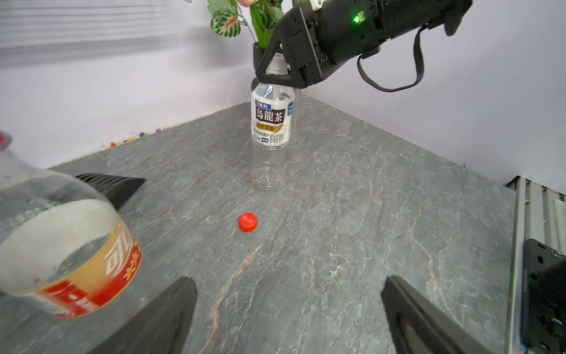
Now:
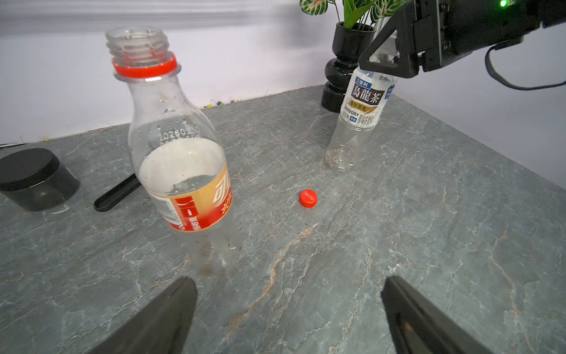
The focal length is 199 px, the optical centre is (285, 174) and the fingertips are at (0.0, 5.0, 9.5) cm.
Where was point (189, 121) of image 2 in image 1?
[44, 193]
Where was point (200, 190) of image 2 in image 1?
[80, 270]
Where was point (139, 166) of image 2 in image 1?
out of view
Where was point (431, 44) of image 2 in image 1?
[309, 59]
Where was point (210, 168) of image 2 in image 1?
[93, 234]
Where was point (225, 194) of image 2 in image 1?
[126, 258]
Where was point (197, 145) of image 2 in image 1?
[66, 214]
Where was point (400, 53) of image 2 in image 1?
[290, 65]
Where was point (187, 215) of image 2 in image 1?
[71, 300]
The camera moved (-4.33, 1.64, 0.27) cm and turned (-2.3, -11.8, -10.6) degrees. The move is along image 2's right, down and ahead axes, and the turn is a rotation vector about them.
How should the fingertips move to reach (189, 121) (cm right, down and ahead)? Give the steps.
Same point in image 1: (44, 193)
Lens distortion: small
Without the rotation = (44, 193) rotated by (2.3, 11.8, 10.6) degrees = (127, 149)
Parallax in x = 127 − 189 = -62 px
Pixels from centre = 127 − 285 = -158 px
Depth = (focal length × move right − pixels from centre × move ahead) / parallax = (199 × (-4.33) − (-158) × 0.27) / (-62) = (-861.67 − (-42.66)) / (-62) = -819.01 / (-62) = 13.2 cm
Right of the camera ≈ -6.4 cm
Down from the camera ≈ -3.3 cm
Offset = (right, down, depth) − fingertips = (-6.4, -3.3, 13.2) − (0.0, 5.0, 9.5) = (-6.4, -8.3, 3.7) cm
Would closing now pinch that exact spot? no
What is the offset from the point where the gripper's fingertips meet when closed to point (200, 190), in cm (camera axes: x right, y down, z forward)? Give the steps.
Same point in image 1: (80, 270)
Lens distortion: small
Without the rotation = (80, 270) rotated by (2.3, 11.8, 10.6) degrees = (142, 217)
Parallax in x = 142 − 200 = -58 px
Pixels from centre = 142 − 285 = -143 px
Depth = (focal length × move right − pixels from centre × move ahead) / parallax = (199 × (-4.33) − (-143) × 0.27) / (-58) = (-861.67 − (-38.61)) / (-58) = -823.06 / (-58) = 14.2 cm
Right of the camera = (x − centre x) × depth / focal length = (200 − 285) × 14.2 / 199 = -6.1 cm
Down from the camera = (y − centre y) × depth / focal length = (190 − 174) × 14.2 / 199 = 1.1 cm
Offset = (right, down, depth) − fingertips = (-6.1, 1.1, 14.2) − (0.0, 5.0, 9.5) = (-6.1, -3.9, 4.7) cm
Would closing now pinch that exact spot? no
